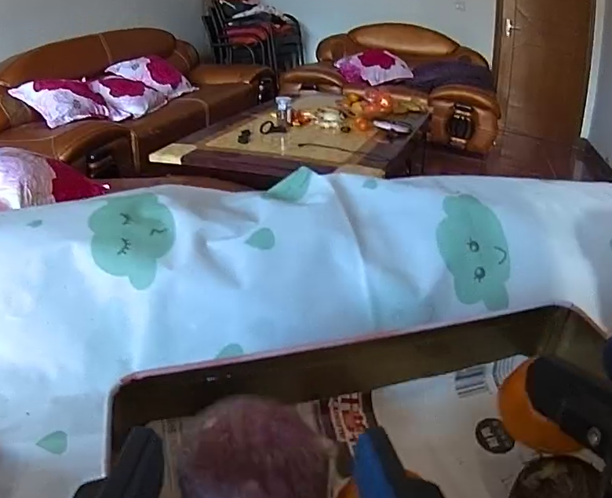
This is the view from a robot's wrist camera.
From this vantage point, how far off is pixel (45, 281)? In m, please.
0.20 m.
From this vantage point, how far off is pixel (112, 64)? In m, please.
2.68 m.
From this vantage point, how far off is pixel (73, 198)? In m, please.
1.29 m.
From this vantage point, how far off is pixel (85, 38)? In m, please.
2.58 m.
